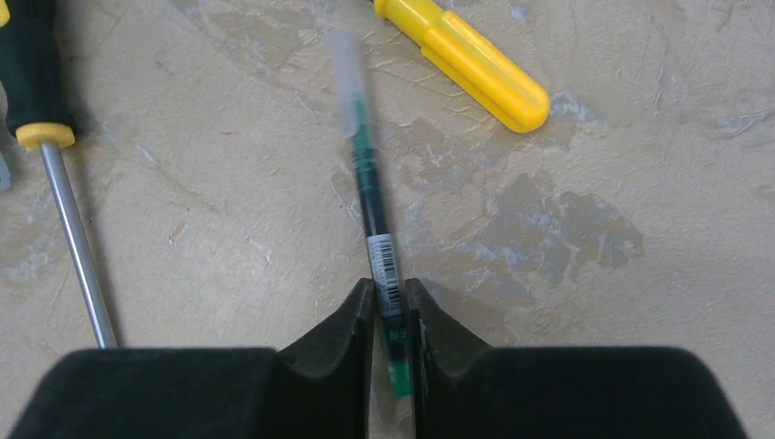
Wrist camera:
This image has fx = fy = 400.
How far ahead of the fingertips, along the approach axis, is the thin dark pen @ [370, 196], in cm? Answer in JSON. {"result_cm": 3.0}
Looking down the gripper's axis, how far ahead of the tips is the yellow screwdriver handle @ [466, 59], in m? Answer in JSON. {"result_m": 0.064}
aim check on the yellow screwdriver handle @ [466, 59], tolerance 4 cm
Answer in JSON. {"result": false}
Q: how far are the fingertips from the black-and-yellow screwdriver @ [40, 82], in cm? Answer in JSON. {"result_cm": 15.4}
